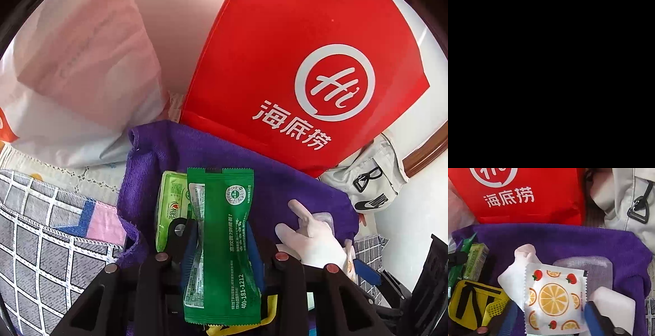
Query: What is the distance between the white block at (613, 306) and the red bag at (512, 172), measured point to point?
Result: 0.204m
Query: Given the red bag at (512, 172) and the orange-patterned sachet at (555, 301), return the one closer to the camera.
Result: The orange-patterned sachet
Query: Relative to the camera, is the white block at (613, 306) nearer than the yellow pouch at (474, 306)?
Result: Yes
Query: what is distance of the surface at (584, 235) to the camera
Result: 0.207m
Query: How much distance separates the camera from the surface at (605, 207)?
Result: 0.201m
